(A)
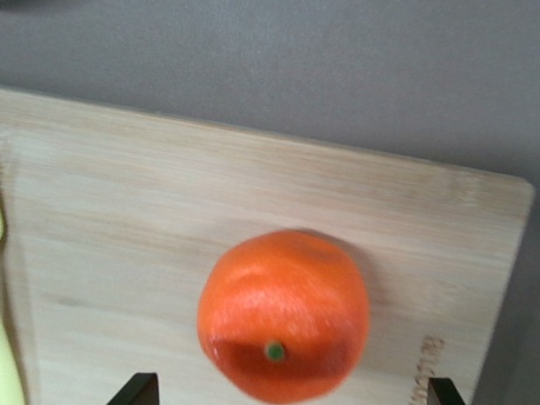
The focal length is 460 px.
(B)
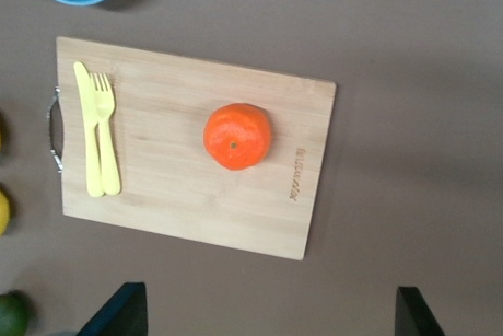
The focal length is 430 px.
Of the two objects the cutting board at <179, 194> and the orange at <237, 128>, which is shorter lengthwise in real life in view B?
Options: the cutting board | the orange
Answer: the orange
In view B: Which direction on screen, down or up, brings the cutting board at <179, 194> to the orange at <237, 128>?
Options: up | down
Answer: up
